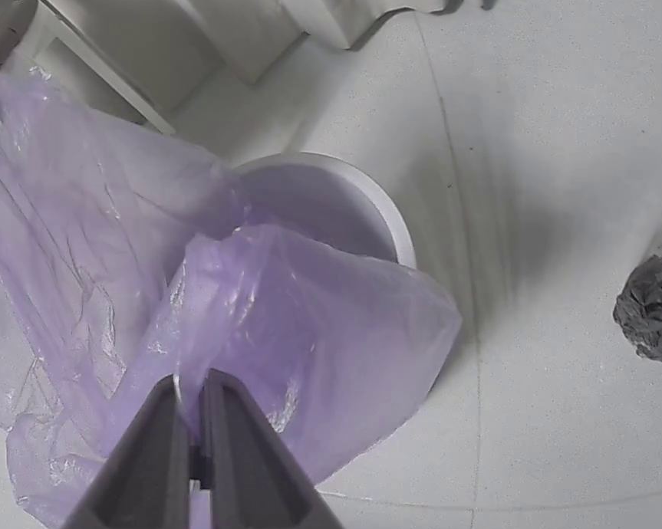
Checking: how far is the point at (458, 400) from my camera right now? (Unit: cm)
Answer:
41.9 cm
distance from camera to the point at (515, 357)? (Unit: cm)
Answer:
41.4 cm
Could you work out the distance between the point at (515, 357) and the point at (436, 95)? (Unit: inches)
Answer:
14.6 in
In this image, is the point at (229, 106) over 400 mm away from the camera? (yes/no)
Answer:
yes
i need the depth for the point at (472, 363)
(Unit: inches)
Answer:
16.9 in
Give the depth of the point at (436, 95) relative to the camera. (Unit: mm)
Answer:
567 mm
